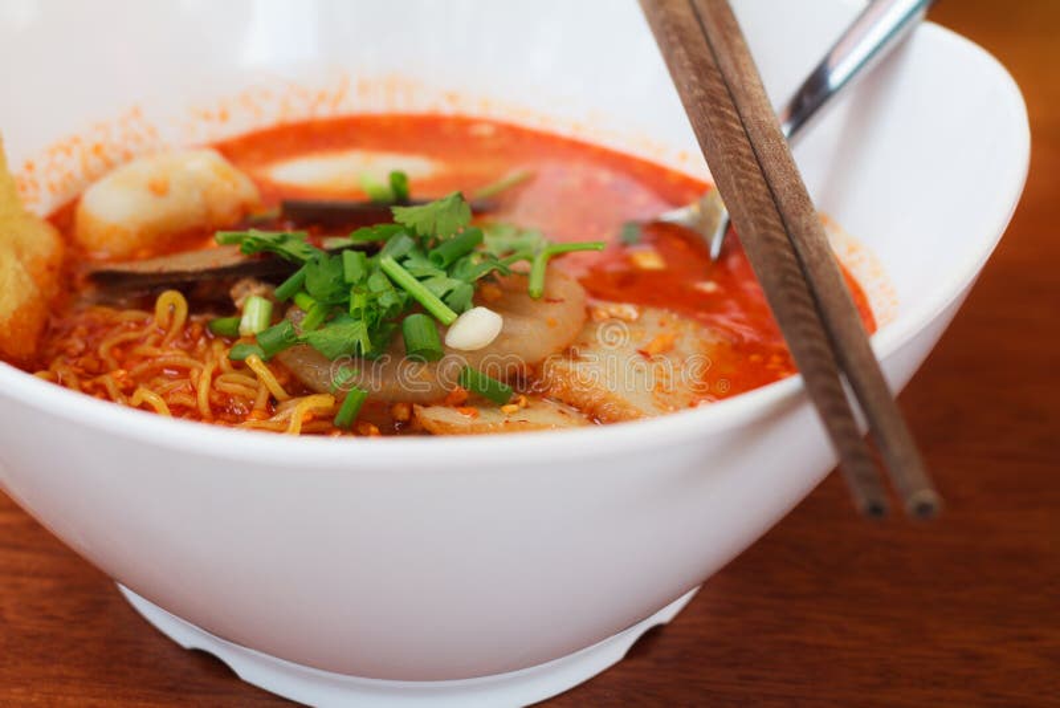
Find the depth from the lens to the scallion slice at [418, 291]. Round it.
30cm

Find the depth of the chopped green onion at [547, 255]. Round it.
32cm

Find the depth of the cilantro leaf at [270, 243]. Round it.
32cm

